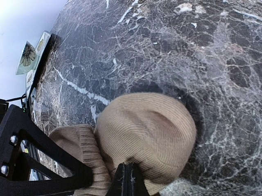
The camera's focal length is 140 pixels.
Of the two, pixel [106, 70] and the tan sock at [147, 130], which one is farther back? pixel [106, 70]
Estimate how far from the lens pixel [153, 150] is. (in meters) 0.079 meters
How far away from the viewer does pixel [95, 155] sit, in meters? 0.107 meters
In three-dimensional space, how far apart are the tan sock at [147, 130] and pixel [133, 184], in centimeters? 3.4 centimeters
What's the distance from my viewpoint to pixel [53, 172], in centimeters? 13.9 centimeters
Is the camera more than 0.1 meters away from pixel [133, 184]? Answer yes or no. no
